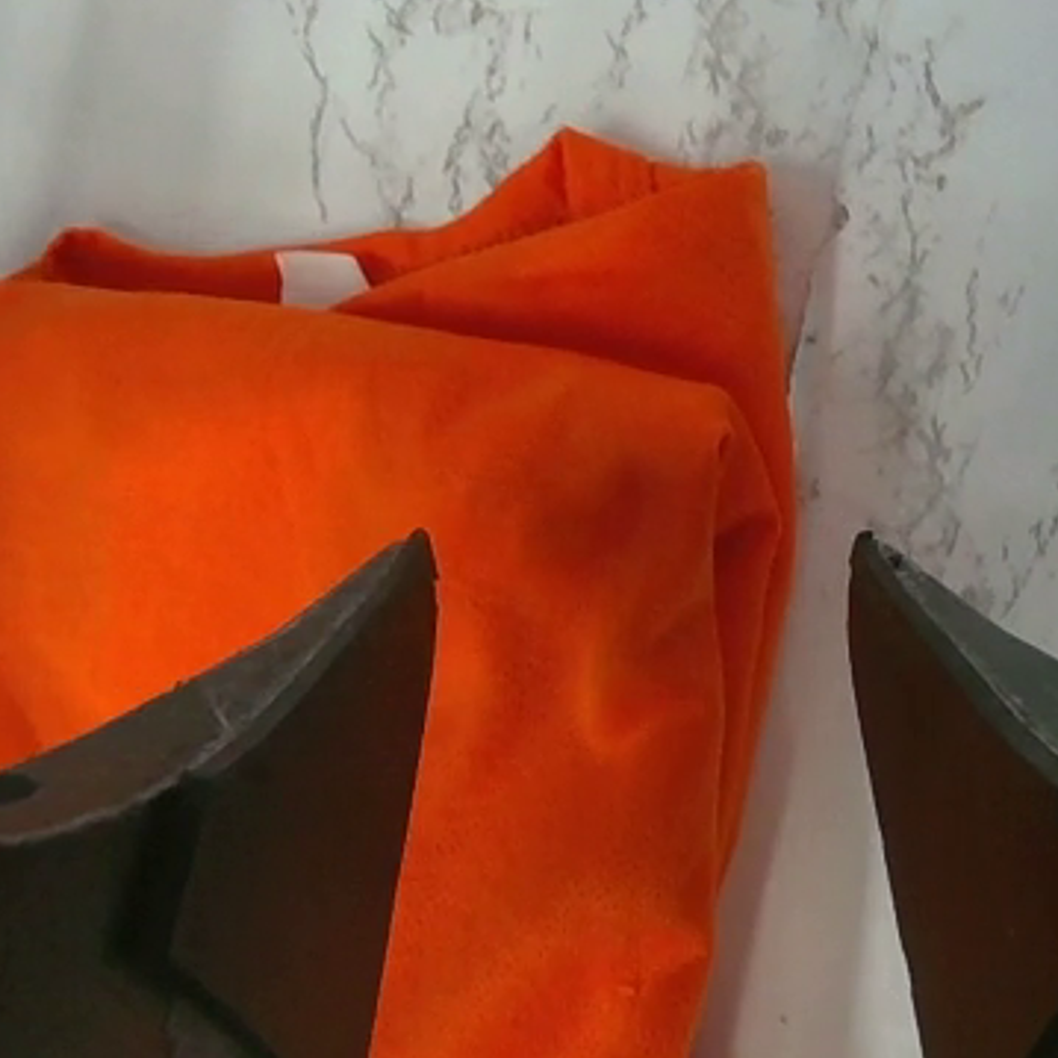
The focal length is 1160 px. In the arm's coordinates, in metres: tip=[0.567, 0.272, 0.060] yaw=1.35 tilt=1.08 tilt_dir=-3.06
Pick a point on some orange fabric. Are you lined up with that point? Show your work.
Orange fabric: pixel (86, 470)
Going straight down, the gripper lands at: (753, 571)
Gap right in the image ≈ -0.123 m
Gap up in the image ≈ 0.019 m
Image right, in the arm's axes = (cos(yaw), sin(yaw)) = (cos(1.35), sin(1.35)) = (0.219, 0.976)
Image up, in the arm's axes = (-sin(yaw), cos(yaw)) = (-0.976, 0.219)
Move = gap right * image right + gap up * image up = -0.123 * (0.219, 0.976) + 0.019 * (-0.976, 0.219) = (-0.045, -0.116) m
Target = tip + move = (0.567, 0.272) + (-0.045, -0.116) = (0.522, 0.156) m
Length of the move = sqrt((-0.045)^2 + (-0.116)^2) = 0.124 m
Lined up (within 0.02 m)? 0.124 >= 0.02, so no
